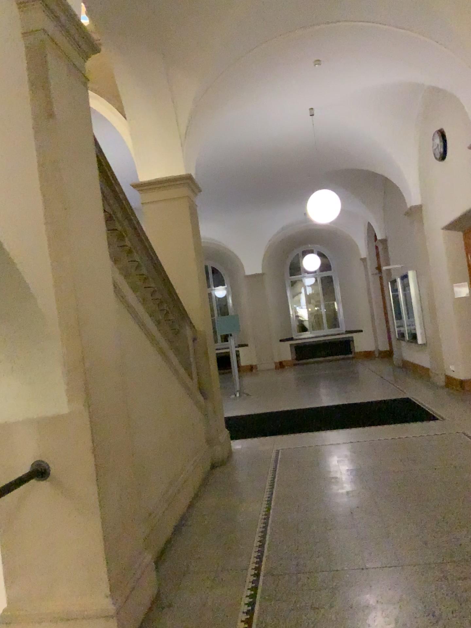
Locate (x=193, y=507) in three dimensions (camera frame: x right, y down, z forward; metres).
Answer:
(-0.34, 1.68, 4.38)

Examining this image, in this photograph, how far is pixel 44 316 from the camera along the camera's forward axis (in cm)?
245

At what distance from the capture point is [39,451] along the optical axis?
2525mm

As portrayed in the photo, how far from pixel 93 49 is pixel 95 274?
55.1 inches

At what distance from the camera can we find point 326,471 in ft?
16.3

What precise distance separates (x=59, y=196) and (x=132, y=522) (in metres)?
1.78

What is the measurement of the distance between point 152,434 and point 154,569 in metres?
0.98

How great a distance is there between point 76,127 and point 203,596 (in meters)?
2.70

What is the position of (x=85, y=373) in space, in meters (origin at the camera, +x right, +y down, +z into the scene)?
(-0.74, 0.33, 2.60)

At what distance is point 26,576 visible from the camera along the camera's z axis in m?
2.51

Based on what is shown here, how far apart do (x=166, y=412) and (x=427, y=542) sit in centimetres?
223

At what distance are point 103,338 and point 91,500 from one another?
0.79 m

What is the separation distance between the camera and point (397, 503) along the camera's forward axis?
3928mm

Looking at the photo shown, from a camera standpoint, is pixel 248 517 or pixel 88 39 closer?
pixel 88 39

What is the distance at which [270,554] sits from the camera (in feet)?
11.0

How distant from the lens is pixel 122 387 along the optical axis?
127 inches

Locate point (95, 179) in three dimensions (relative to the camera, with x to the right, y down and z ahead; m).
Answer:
(-0.81, -0.75, 3.06)

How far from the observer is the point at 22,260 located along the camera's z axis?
90.9 inches

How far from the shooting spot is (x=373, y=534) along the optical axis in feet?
11.3
